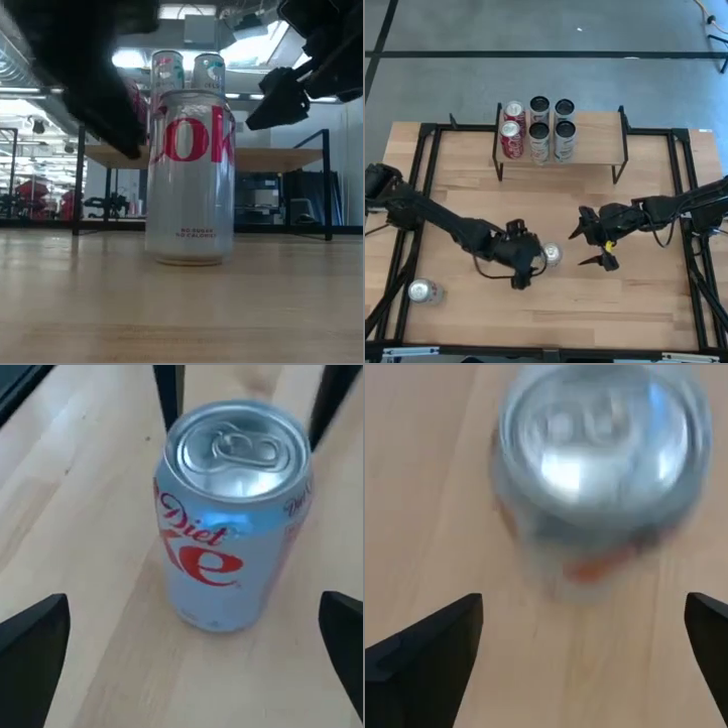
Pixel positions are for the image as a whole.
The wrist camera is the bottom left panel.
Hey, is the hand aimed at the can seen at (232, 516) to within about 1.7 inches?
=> yes
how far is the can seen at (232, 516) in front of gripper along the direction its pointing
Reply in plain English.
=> 1.2 inches.
